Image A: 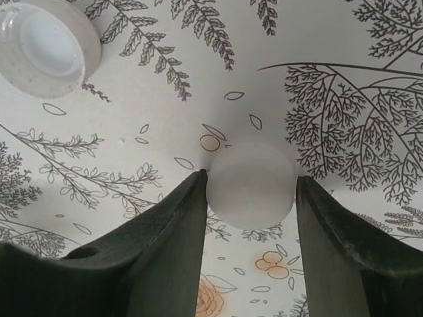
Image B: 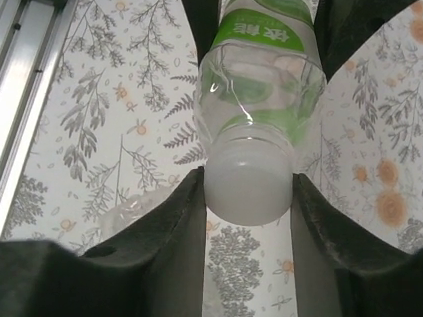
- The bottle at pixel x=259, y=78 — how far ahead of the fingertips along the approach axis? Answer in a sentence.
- The axial distance from the jaws to the bottle at pixel x=259, y=78 is 39 millimeters.
